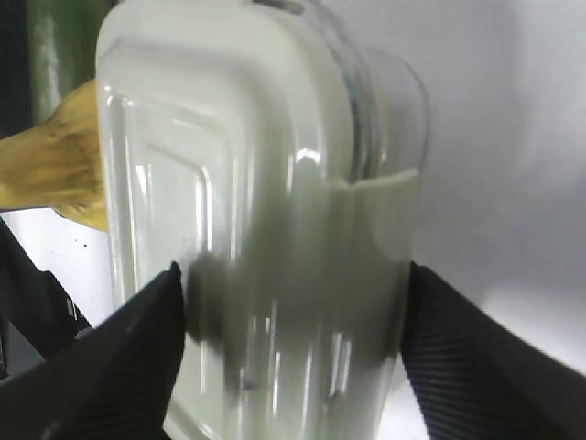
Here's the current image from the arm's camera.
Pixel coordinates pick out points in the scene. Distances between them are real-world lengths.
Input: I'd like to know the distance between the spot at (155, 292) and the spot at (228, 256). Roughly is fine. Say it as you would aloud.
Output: two centimetres
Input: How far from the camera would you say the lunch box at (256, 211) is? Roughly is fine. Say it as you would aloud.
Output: nine centimetres
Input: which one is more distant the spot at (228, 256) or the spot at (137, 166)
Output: the spot at (137, 166)
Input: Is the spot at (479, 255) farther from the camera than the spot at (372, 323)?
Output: yes
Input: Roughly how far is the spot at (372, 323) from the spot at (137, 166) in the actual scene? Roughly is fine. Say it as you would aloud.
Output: eight centimetres
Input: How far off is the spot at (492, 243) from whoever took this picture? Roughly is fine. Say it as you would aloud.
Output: twelve centimetres
